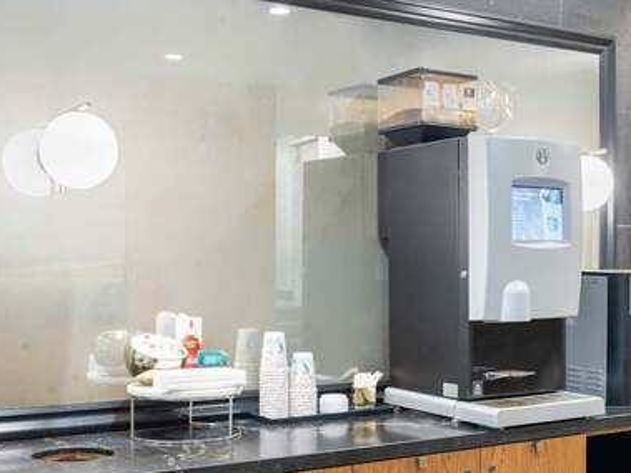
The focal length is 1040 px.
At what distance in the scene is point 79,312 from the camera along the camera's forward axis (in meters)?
2.81

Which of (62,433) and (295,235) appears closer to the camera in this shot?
(62,433)

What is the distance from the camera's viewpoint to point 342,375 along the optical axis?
3.28 meters

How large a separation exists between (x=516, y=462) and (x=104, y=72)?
156 cm

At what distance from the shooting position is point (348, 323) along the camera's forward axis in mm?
3302

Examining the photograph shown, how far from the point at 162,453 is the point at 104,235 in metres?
0.68

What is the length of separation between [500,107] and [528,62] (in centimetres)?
24

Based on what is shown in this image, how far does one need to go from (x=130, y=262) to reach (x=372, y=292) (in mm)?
836

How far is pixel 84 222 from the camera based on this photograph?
9.25 feet

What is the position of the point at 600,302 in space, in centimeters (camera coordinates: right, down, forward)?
(91, 21, 327)

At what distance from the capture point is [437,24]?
346 cm

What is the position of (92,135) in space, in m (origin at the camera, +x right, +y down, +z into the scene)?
(-0.59, -0.27, 2.79)

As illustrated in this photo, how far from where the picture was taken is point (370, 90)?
334 centimetres

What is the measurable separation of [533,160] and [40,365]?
146cm

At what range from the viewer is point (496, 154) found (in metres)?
2.87

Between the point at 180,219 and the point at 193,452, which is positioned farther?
the point at 180,219

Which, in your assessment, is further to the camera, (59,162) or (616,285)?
(616,285)

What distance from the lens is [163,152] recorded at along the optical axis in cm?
296

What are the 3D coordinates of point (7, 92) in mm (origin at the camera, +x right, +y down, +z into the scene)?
(-788, -369, 2718)

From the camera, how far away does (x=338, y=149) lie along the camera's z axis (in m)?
3.30

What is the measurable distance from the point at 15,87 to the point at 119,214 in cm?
42
